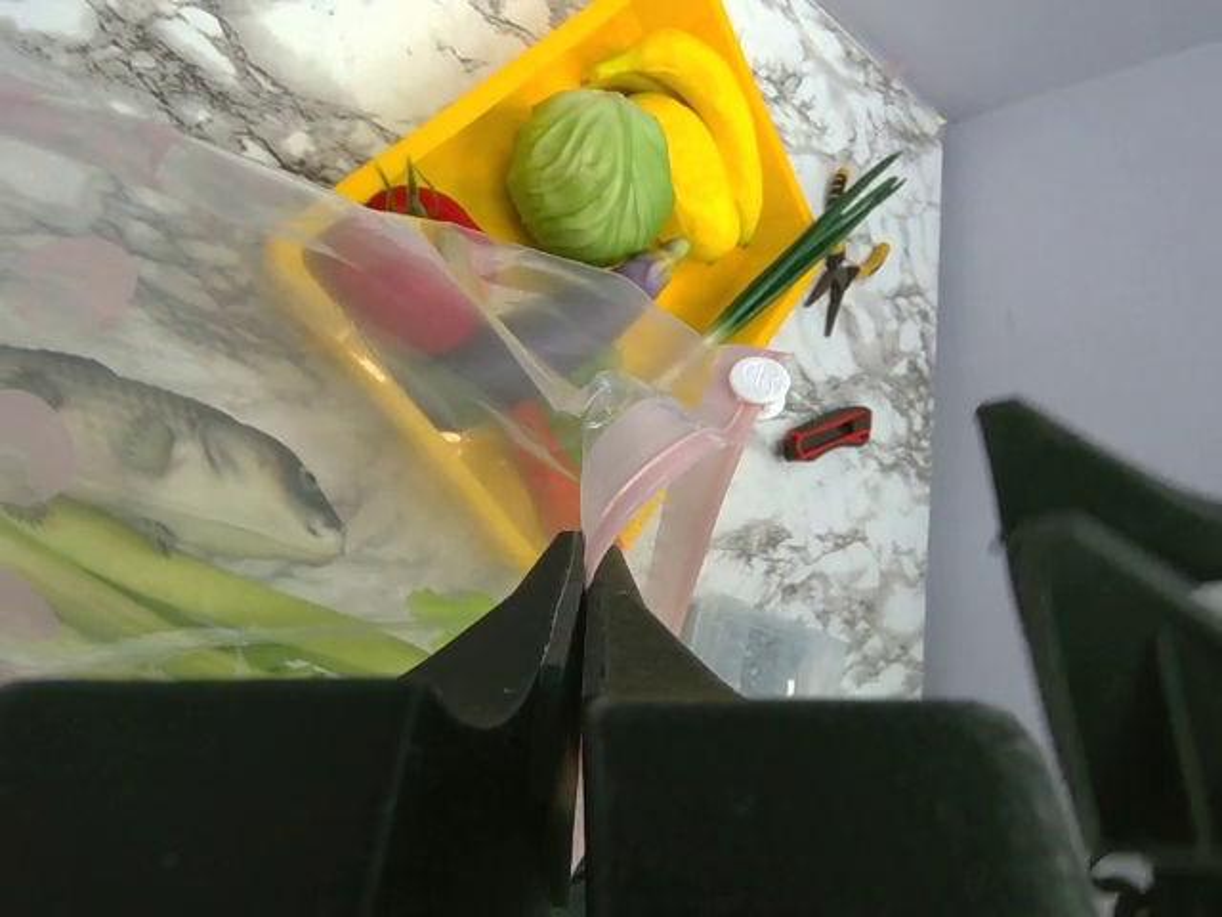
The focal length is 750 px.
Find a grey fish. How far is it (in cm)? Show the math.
Position in the image: (163, 459)
Opposite edges: (139, 528), (190, 400)
Size in pixels = √((190 − 139)² + (528 − 400)²) = 138 px
True size ≈ 6.0 cm
Depth = focal length × true size / size in pixels = 750 × 6.0 / 138 = 32.6 cm
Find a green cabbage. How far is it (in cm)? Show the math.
Position in the image: (592, 191)
Opposite edges: (508, 177), (669, 177)
Size in pixels = 669 − 508 = 161 px
True size ≈ 9.1 cm
Depth = focal length × true size / size in pixels = 750 × 9.1 / 161 = 42.4 cm
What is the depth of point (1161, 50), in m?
0.76
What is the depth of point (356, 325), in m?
0.37
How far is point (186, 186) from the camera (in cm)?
33.2
